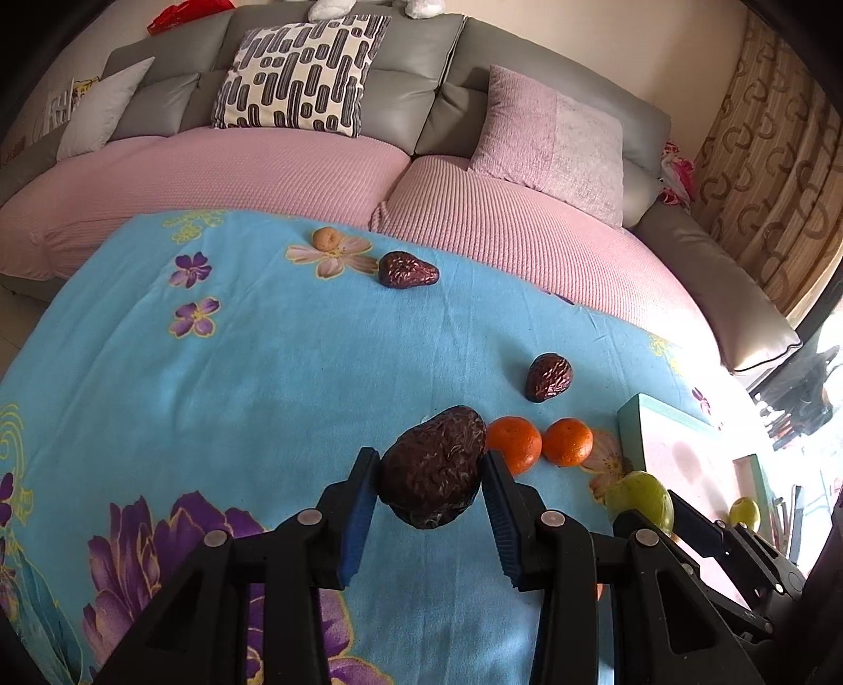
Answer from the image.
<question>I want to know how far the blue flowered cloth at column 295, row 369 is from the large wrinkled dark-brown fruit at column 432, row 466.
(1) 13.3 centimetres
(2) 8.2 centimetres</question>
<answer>1</answer>
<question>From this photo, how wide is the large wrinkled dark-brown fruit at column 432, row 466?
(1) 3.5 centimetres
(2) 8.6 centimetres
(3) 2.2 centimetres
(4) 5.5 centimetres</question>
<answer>1</answer>
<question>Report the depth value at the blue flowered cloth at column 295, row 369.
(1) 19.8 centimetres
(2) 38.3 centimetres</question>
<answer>1</answer>
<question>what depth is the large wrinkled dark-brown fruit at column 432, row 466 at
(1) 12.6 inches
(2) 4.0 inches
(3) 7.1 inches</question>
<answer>2</answer>
